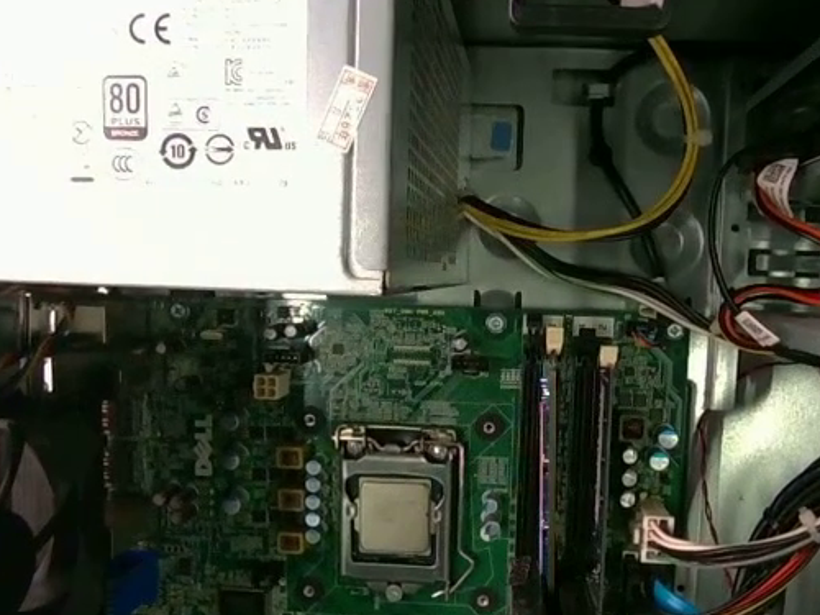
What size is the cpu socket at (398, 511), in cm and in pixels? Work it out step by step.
Actual size ≈ 6.6 cm
Endpoints: (398, 427), (398, 583)
Size in pixels = 583 - 427 = 156 px
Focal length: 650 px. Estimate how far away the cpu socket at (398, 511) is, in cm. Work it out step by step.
Depth = focal length · actual size / size in pixels = 650 · 6.6 / 156 = 27.5 cm
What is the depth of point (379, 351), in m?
0.27
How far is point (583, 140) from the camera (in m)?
0.27
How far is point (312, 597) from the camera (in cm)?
27.8
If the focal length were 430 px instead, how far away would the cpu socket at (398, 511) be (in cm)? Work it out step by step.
Depth = focal length · actual size / size in pixels = 430 · 6.6 / 156 = 18.2 cm
